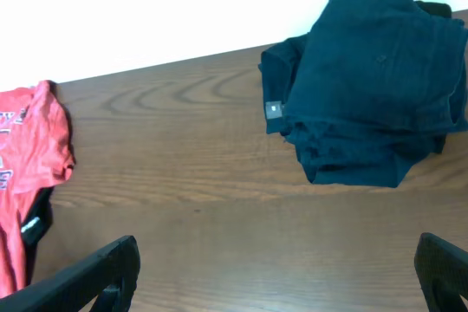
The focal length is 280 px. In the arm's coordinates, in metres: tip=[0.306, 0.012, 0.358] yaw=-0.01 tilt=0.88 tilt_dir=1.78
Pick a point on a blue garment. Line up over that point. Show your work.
Blue garment: at (365, 78)
Where the gripper would land: (339, 276)
Error right in the image: about 0.068 m
Error up in the image: about 0.280 m
Image right, in the arm's axes = (cos(yaw), sin(yaw)) = (cos(-0.01), sin(-0.01)) = (1.000, -0.010)
Image up, in the arm's axes = (-sin(yaw), cos(yaw)) = (0.010, 1.000)
Move = error right * image right + error up * image up = 0.068 * (1.000, -0.010) + 0.280 * (0.010, 1.000) = (0.071, 0.279) m
Target = tip + move = (0.306, 0.012) + (0.071, 0.279) = (0.377, 0.291) m
Length of the move = sqrt(0.071^2 + 0.279^2) = 0.288 m
Lined up before moving (within 0.02 m)? 0.288 >= 0.02, so no
